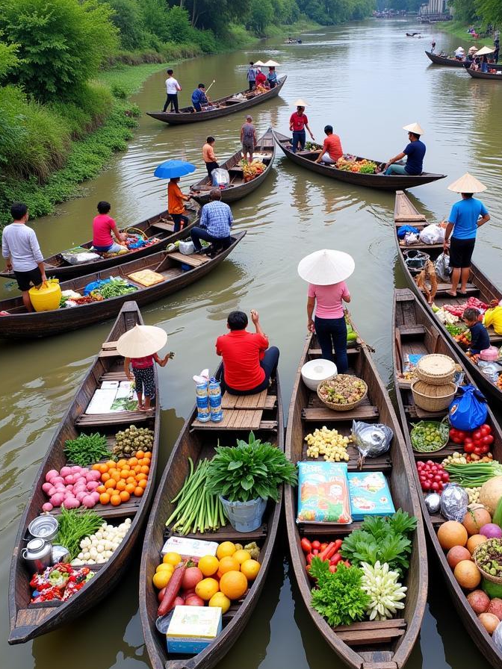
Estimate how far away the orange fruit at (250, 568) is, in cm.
427.3
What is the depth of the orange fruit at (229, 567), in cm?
431.2
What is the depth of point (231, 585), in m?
4.16
